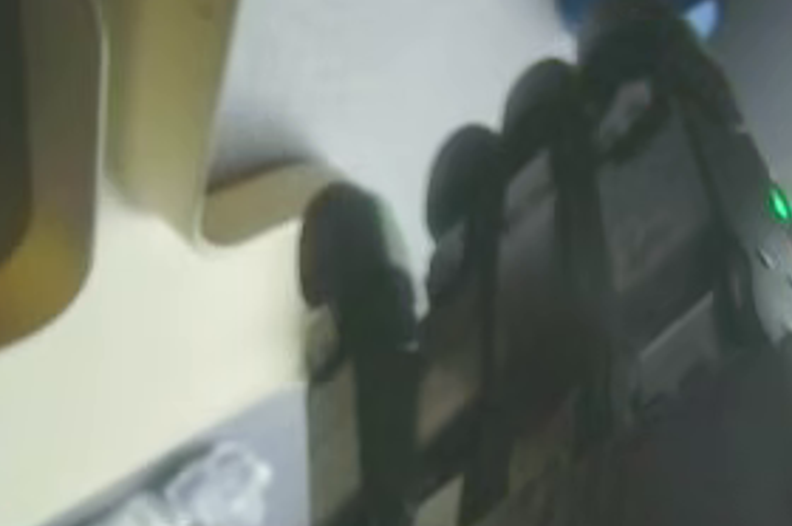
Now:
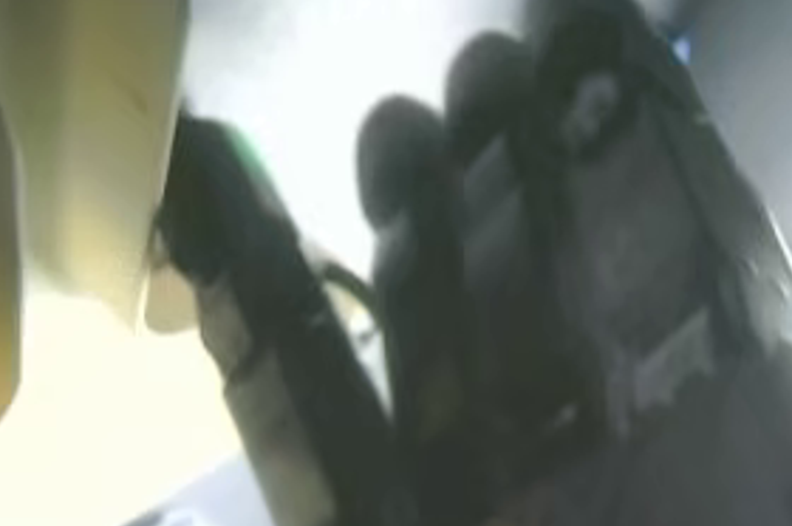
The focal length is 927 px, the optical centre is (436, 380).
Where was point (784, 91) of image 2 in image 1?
out of view
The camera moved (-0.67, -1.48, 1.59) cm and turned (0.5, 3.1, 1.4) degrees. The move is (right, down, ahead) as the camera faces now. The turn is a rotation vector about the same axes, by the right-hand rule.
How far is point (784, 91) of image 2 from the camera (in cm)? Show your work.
Match in image 1: out of view, so can't triangulate
Estimated depth ≈ 35.9 cm
